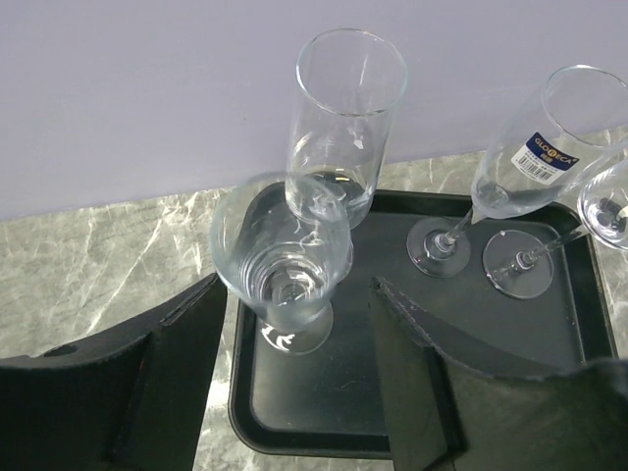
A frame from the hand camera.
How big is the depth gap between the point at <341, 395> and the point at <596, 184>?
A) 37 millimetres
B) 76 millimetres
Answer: B)
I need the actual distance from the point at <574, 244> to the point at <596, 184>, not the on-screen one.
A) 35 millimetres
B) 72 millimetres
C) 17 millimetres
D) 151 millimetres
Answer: D)
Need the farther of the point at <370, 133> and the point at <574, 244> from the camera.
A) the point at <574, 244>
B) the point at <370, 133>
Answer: A)
